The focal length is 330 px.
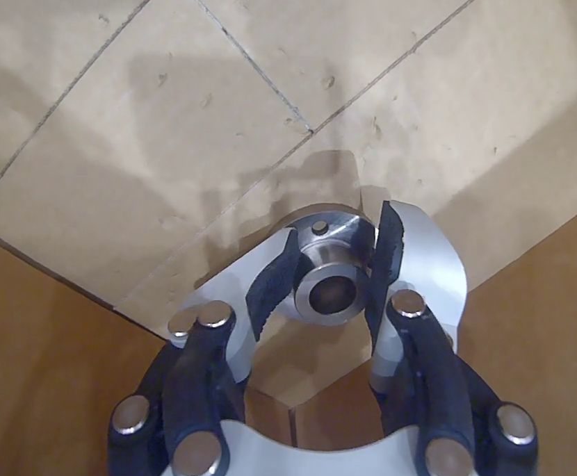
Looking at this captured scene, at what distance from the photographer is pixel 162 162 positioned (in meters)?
0.12

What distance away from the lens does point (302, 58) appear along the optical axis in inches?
4.30

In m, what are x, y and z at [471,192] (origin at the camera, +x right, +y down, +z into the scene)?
(0.078, -0.020, 0.135)

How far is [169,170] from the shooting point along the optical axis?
0.13 metres

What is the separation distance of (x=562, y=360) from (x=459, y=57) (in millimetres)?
123

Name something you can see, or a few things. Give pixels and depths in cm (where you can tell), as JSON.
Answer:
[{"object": "small metal cylinder", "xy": [329, 289]}, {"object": "cardboard box", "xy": [71, 51], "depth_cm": 10.6}]

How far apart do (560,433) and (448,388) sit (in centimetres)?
8.4

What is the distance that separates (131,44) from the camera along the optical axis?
106 millimetres

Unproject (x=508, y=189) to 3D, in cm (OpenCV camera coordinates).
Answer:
(9.7, -2.2, 13.5)

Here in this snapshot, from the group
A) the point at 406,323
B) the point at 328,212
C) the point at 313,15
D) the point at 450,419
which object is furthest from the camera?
the point at 328,212

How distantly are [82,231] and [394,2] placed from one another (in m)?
0.14

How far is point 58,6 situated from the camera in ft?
0.33

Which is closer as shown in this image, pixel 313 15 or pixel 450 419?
pixel 450 419

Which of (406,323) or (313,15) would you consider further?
(313,15)

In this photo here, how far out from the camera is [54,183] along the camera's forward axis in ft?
0.42

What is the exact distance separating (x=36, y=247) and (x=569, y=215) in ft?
0.78

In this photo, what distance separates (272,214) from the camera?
0.451 feet

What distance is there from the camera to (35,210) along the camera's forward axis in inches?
5.18
